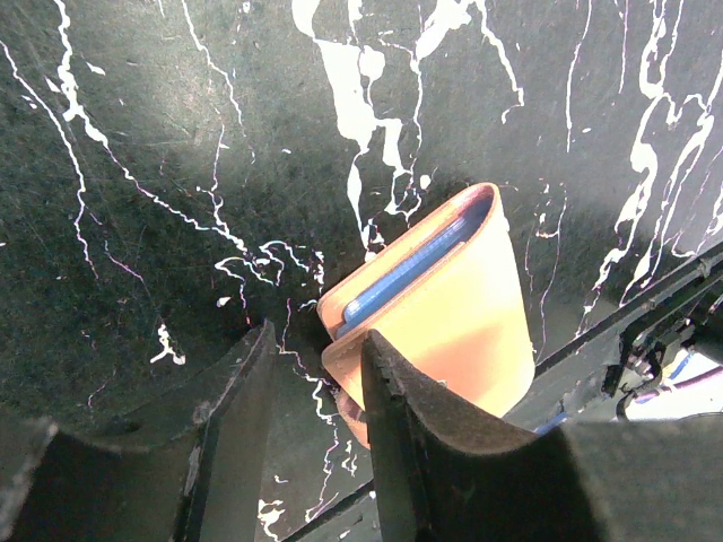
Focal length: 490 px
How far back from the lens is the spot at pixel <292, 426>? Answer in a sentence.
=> In camera coordinates, the spot at pixel <292, 426> has a depth of 7.0 inches.
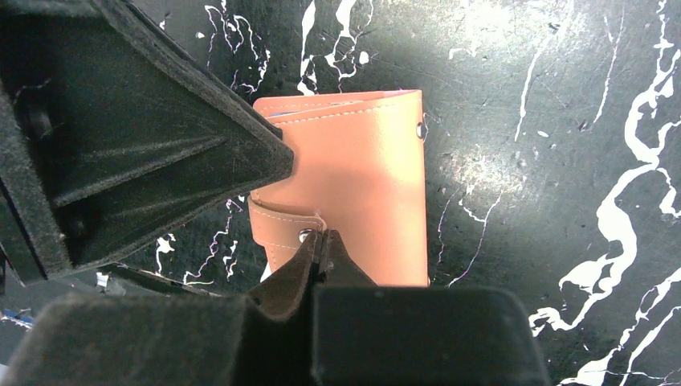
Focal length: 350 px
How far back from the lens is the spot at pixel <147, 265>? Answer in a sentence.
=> In camera coordinates, the spot at pixel <147, 265> has a depth of 8.1 inches.
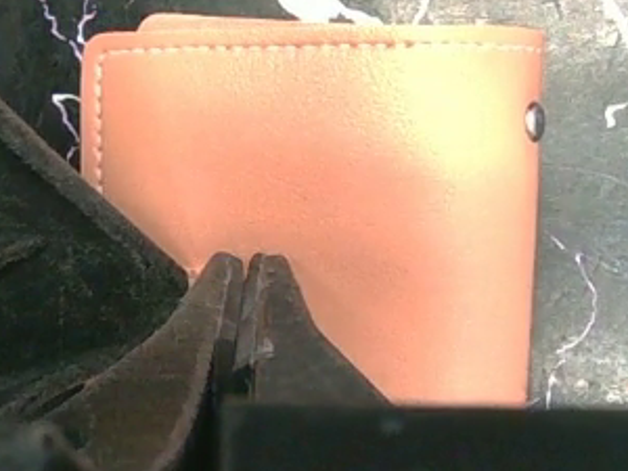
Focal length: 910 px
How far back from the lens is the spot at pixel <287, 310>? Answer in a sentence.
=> In camera coordinates, the spot at pixel <287, 310> has a depth of 4.6 inches.
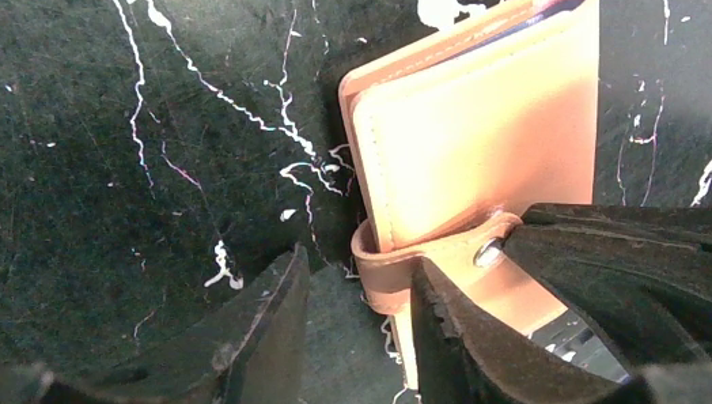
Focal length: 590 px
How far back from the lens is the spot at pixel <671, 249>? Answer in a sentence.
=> In camera coordinates, the spot at pixel <671, 249> has a depth of 4.8 inches.
